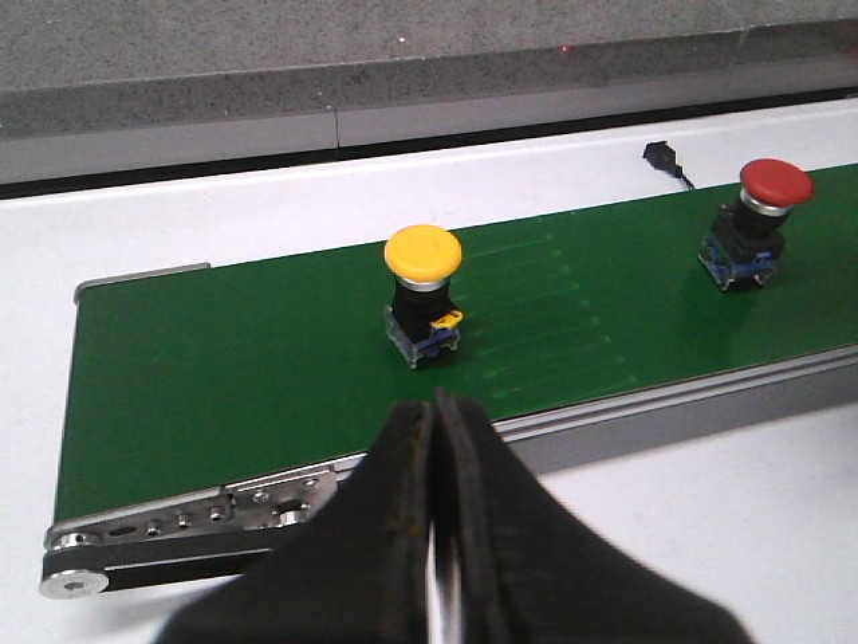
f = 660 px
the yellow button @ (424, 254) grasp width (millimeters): 37
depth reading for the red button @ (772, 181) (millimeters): 357
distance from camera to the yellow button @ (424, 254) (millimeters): 313
